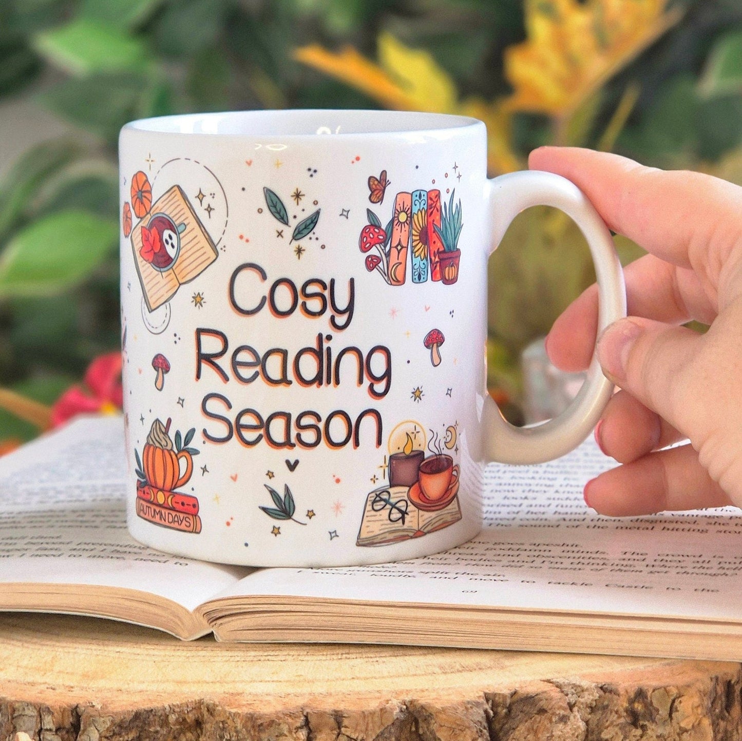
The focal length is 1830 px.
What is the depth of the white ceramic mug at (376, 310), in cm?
37.3
